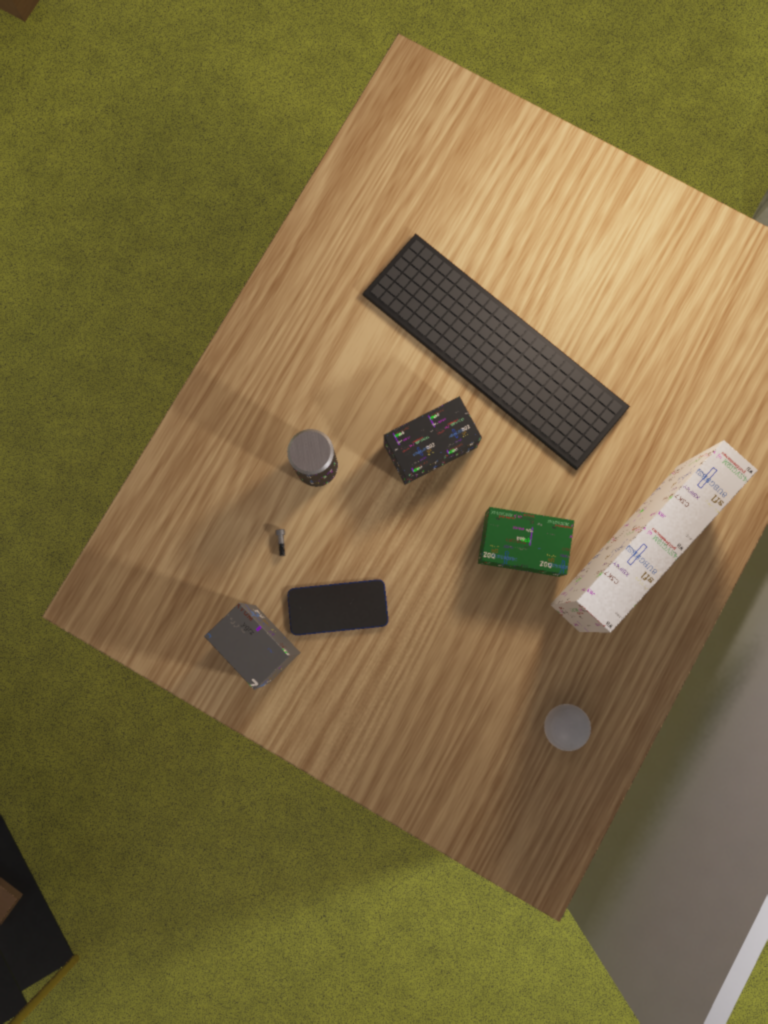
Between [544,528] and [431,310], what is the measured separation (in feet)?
1.268

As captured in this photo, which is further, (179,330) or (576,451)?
(179,330)

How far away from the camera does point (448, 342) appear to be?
4.677 ft

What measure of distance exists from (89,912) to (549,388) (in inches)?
64.64

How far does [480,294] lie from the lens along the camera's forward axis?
56.49 inches

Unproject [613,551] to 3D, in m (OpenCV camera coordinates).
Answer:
(0.318, 0.055, 1.269)

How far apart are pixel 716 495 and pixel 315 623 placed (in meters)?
0.600

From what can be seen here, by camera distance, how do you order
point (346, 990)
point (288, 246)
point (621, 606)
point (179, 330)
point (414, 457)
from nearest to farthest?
point (621, 606) → point (414, 457) → point (288, 246) → point (346, 990) → point (179, 330)

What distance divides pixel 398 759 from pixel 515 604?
0.290 metres

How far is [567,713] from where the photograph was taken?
1.314m

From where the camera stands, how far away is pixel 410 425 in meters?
1.346

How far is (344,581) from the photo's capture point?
1397mm

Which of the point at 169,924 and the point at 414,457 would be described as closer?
the point at 414,457

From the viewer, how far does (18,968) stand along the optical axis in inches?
83.64

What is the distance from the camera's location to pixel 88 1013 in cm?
211.7

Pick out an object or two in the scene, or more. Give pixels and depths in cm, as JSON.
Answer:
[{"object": "box", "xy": [432, 440], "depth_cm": 134.3}]

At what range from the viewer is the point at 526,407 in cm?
141.5

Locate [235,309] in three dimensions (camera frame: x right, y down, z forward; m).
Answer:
(-0.235, -0.321, 1.452)
